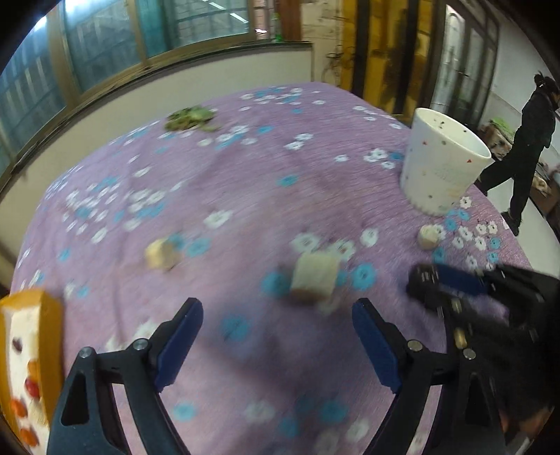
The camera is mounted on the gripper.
<question>Is the spot at 310,340 further back in the scene than the spot at 248,74?
A: Yes
B: No</question>
<answer>B</answer>
<question>camera to the spot at 309,155 distance pls
A: 13.3 cm
B: 6.5 cm
C: 27.5 cm</question>
<answer>C</answer>
<question>Judge whether the spot at 297,317 lies more than 30 cm away from the camera.
A: Yes
B: No</question>
<answer>B</answer>
<question>camera to the spot at 255,325 longer than camera to the spot at 405,149?
A: Yes
B: No</question>
<answer>B</answer>
<question>How far away from the viewer does the spot at 344,227 sit?
A: 54.7 cm
B: 20.5 cm
C: 89.3 cm
D: 33.5 cm</question>
<answer>B</answer>
<question>From the spot at 344,227, how far is the spot at 310,340?
A: 17.6 cm
B: 11.2 cm</question>
<answer>B</answer>
<question>From the spot at 309,155, how far is the spot at 248,74?
A: 24.6 cm
B: 50.0 cm
C: 101.3 cm
D: 205.5 cm</question>
<answer>C</answer>
